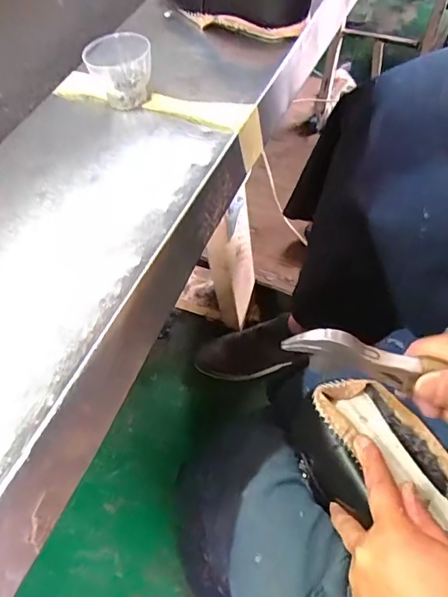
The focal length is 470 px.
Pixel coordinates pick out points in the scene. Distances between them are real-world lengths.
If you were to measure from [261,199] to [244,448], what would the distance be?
581mm

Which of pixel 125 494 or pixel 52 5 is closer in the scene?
pixel 52 5

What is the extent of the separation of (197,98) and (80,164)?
5.29 inches

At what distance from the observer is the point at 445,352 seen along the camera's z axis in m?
0.329

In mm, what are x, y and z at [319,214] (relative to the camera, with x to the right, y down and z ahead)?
(184, -160, 908)

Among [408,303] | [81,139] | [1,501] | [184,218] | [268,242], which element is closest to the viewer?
[1,501]

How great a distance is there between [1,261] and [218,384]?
0.667 metres

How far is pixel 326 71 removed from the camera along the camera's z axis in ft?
4.174

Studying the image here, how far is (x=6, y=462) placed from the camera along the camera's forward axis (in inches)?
11.60

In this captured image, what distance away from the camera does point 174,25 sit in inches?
22.87

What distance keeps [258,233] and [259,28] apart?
61.6cm

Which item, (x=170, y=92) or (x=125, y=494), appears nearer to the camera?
(x=170, y=92)

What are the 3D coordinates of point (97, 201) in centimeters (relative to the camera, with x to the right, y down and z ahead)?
(-11.1, -8.5, 41.5)

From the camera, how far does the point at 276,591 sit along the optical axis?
37.7 centimetres

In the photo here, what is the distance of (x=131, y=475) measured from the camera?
935mm

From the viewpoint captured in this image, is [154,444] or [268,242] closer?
[154,444]

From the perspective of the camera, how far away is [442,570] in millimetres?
307

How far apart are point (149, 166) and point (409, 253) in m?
0.379

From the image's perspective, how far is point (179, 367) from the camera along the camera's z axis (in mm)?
1053

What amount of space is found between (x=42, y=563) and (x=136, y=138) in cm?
79.1

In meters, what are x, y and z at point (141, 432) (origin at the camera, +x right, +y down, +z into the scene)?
(-0.174, 0.282, 1.000)

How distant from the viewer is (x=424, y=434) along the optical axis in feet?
1.331

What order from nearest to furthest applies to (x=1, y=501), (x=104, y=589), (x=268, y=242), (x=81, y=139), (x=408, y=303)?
(x=1, y=501) → (x=81, y=139) → (x=408, y=303) → (x=104, y=589) → (x=268, y=242)
